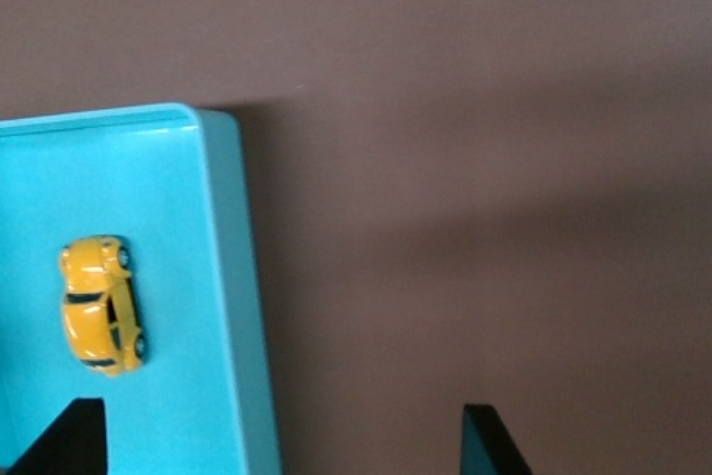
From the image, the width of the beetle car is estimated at 2.0 in.
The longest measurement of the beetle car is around 4.0 in.
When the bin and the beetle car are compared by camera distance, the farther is the beetle car.
